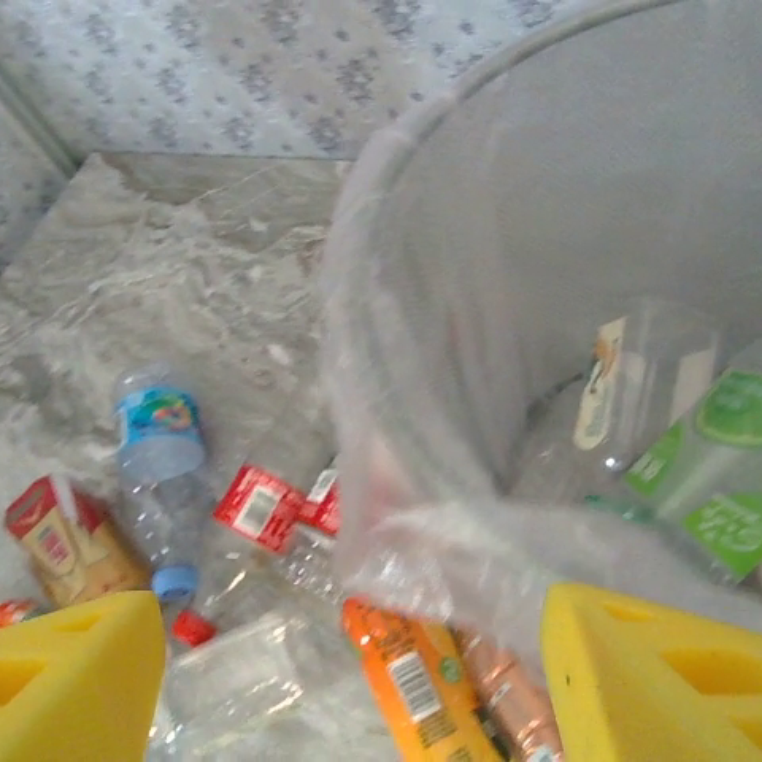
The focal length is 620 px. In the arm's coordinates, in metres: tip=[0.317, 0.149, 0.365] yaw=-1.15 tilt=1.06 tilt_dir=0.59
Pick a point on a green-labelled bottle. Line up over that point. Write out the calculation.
Green-labelled bottle: at (738, 464)
Where the gripper would land: (512, 740)
Error right in the picture: about 0.117 m
Error up in the picture: about 0.091 m
Picture right, in the arm's axes = (cos(yaw), sin(yaw)) = (cos(-1.15), sin(-1.15)) = (0.408, -0.913)
Picture up, in the arm's axes = (-sin(yaw), cos(yaw)) = (0.913, 0.408)
Move = error right * picture right + error up * picture up = 0.117 * (0.408, -0.913) + 0.091 * (0.913, 0.408) = (0.131, -0.070) m
New position = tip + move = (0.317, 0.149) + (0.131, -0.070) = (0.448, 0.079) m
Length of the move = sqrt(0.131^2 + (-0.070)^2) = 0.149 m
Lined up to begin with (within 0.02 m)? 0.149 >= 0.02, so no
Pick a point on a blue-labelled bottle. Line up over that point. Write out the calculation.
Blue-labelled bottle: at (161, 434)
Where the gripper would land: (512, 740)
Error right in the picture: about -0.237 m
Error up in the picture: about 0.219 m
Picture right, in the arm's axes = (cos(yaw), sin(yaw)) = (cos(-1.15), sin(-1.15)) = (0.408, -0.913)
Picture up, in the arm's axes = (-sin(yaw), cos(yaw)) = (0.913, 0.408)
Move = error right * picture right + error up * picture up = -0.237 * (0.408, -0.913) + 0.219 * (0.913, 0.408) = (0.103, 0.306) m
New position = tip + move = (0.317, 0.149) + (0.103, 0.306) = (0.420, 0.455) m
Length of the move = sqrt(0.103^2 + 0.306^2) = 0.323 m
Lined up to begin with (within 0.02 m)? 0.323 >= 0.02, so no
